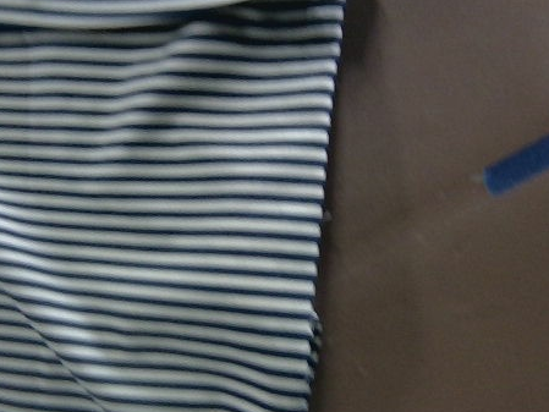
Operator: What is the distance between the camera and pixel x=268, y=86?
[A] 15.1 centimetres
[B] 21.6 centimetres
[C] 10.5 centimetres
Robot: B
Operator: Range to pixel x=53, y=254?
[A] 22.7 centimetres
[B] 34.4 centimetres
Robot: A
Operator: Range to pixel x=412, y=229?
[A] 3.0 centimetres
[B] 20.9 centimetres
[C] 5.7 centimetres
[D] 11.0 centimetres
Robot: B
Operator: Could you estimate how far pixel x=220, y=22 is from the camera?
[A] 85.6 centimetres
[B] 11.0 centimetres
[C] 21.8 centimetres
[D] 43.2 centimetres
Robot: C
